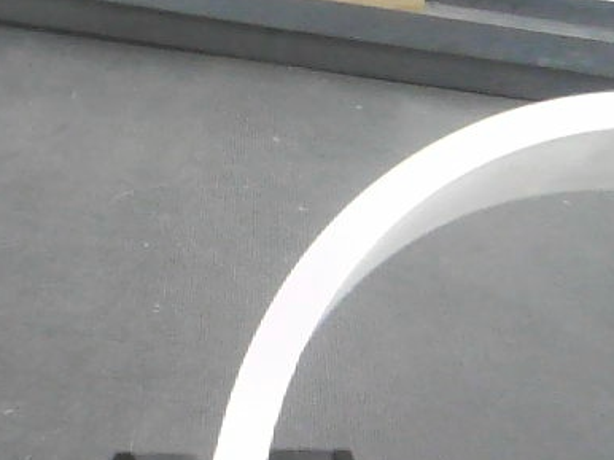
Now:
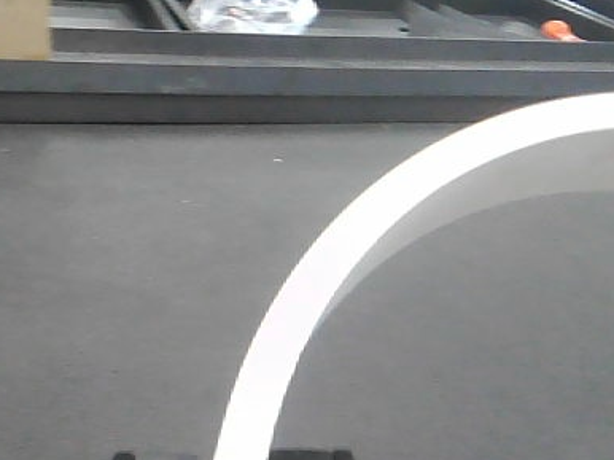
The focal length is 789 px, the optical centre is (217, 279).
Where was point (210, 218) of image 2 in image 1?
[593, 226]
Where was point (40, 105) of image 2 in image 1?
[398, 62]
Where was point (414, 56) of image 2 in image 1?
out of view
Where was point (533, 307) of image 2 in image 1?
out of view
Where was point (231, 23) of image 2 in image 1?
out of view
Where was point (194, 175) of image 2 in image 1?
hidden
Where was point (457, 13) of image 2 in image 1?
out of view
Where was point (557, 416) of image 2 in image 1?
out of view
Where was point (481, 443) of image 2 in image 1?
out of view
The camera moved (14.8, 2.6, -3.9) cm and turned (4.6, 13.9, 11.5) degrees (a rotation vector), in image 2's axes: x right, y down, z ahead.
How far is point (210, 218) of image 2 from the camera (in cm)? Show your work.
Match in image 1: (593, 226)
Lens distortion: small
With the camera's turn undone = (593, 226) rotated by (-4.6, -13.9, -11.5) degrees = (368, 241)
Disparity in x = 368 - 210 = 158 px
Pixels from centre = 368 - 217 = 151 px
Depth = (focal length * move right - pixels from centre * move ahead) / disparity = (789 * 14.8 - 151 * (-3.9)) / 158 = (11677.2 - (-588.9)) / 158 = 12266.1 / 158 = 77.6 cm
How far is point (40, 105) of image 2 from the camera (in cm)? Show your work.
Match in image 1: (398, 62)
Lens distortion: small
With the camera's turn undone = (398, 62) rotated by (-4.6, -13.9, -11.5) degrees = (165, 121)
Disparity in x = 165 - 40 = 125 px
Pixels from centre = 165 - 217 = -52 px
Depth = (focal length * move right - pixels from centre * move ahead) / disparity = (789 * 14.8 - (-52) * (-3.9)) / 125 = (11677.2 - 202.8) / 125 = 11474.4 / 125 = 91.8 cm
